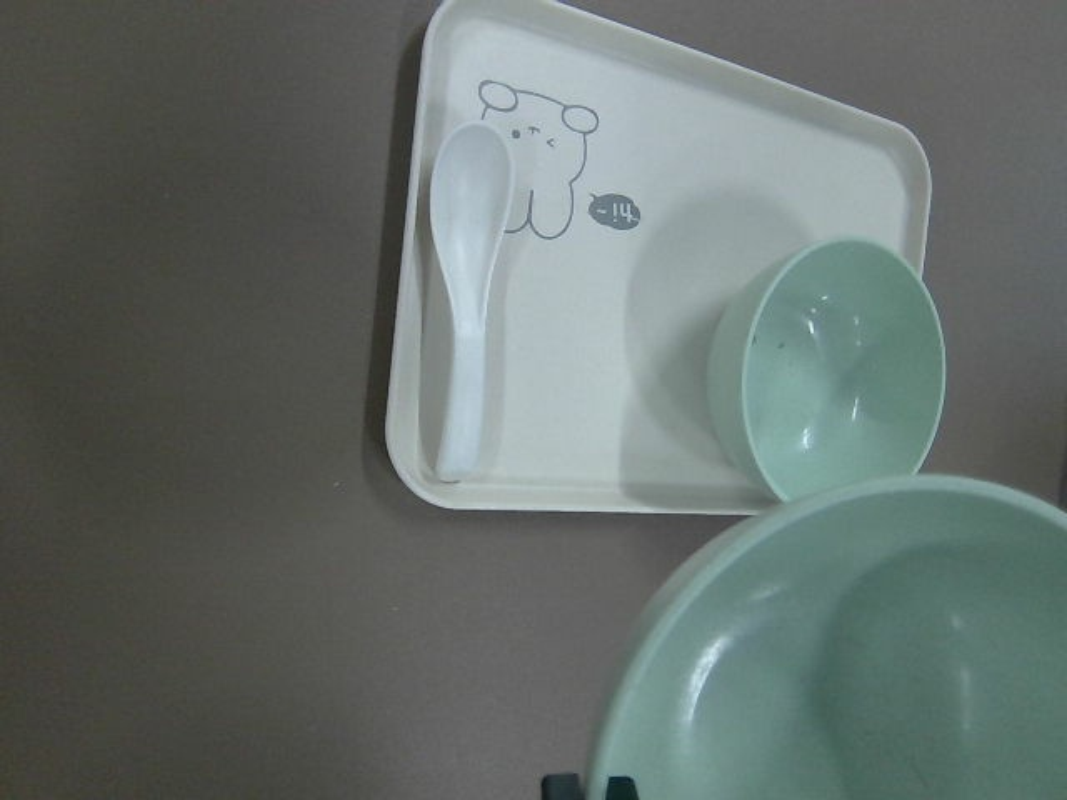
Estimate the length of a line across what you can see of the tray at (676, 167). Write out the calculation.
Real size ≈ 22.3 cm
Edge pixels: (637, 511), (683, 48)
Size in pixels = √((683 − 637)² + (511 − 48)²) = 465 px
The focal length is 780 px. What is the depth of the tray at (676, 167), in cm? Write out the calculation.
Depth = focal length × real size / size in pixels = 780 × 22.3 / 465 = 37.4 cm
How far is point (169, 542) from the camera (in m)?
0.292
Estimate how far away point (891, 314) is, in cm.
39.5
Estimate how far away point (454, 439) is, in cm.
32.3
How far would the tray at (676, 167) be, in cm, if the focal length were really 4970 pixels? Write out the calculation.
Depth = focal length × real size / size in pixels = 4970 × 22.3 / 465 = 238.3 cm
